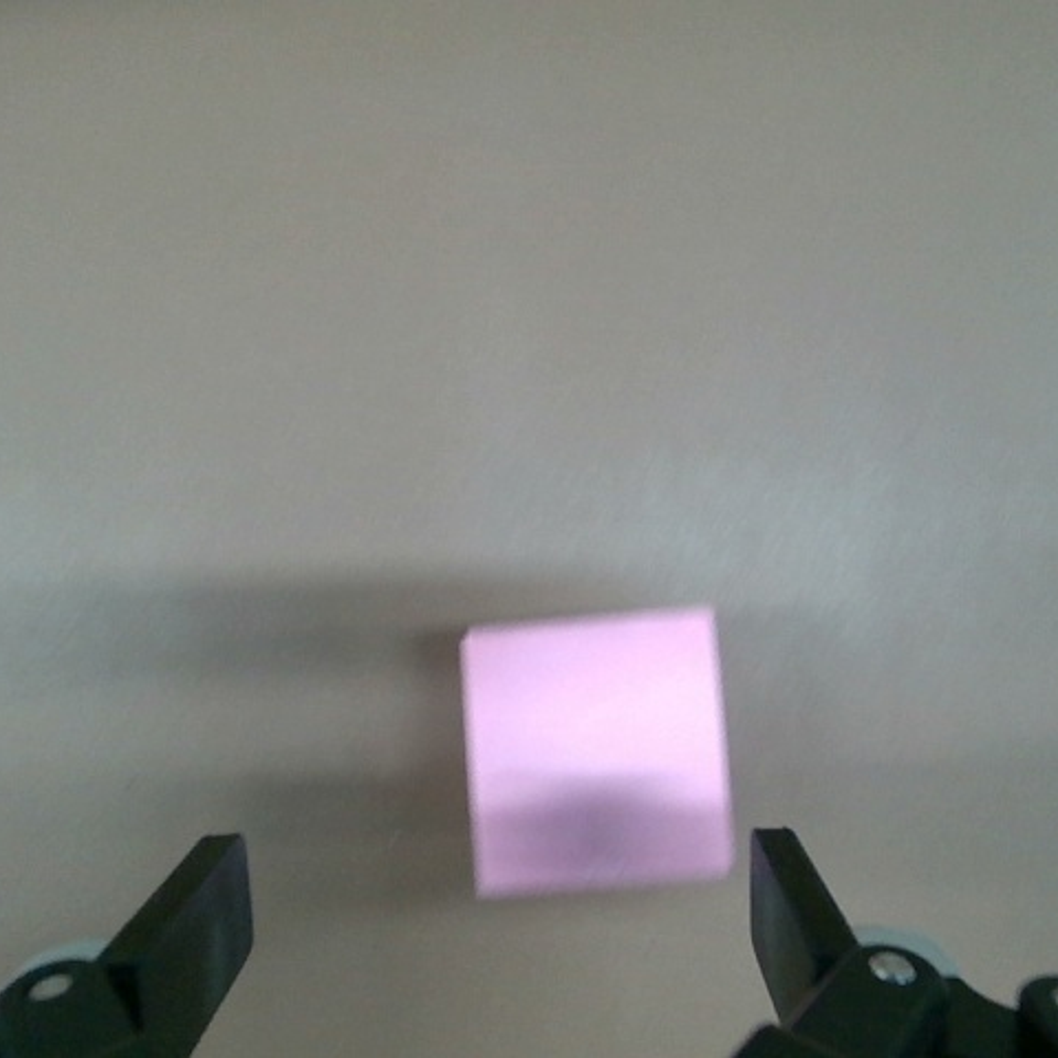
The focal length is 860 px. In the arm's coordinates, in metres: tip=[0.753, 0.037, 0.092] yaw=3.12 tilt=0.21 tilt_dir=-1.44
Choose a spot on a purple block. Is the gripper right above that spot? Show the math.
Purple block: pixel (594, 715)
Going straight down, the gripper lands at: (516, 802)
Error right in the picture: about 0.019 m
Error up in the picture: about 0.019 m
Picture right, in the arm's axes = (cos(yaw), sin(yaw)) = (cos(3.12), sin(3.12)) = (-1.000, 0.022)
Picture up, in the arm's axes = (-sin(yaw), cos(yaw)) = (-0.022, -1.000)
Move = error right * picture right + error up * picture up = 0.019 * (-1.000, 0.022) + 0.019 * (-0.022, -1.000) = (-0.019, -0.019) m
New position = tip + move = (0.753, 0.037) + (-0.019, -0.019) = (0.734, 0.018) m
Distance to move = sqrt((-0.019)^2 + (-0.019)^2) = 0.027 m
Lined up (within 0.02 m)? 0.027 >= 0.02, so no
